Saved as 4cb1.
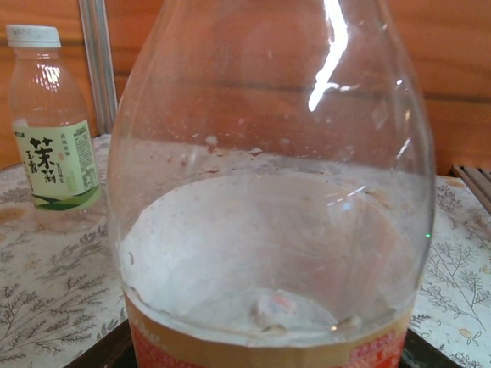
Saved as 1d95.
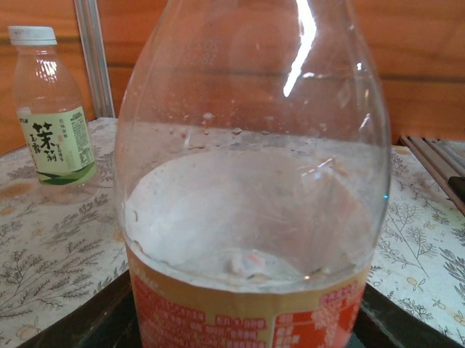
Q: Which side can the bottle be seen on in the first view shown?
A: Left.
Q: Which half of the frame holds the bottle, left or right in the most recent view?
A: Left.
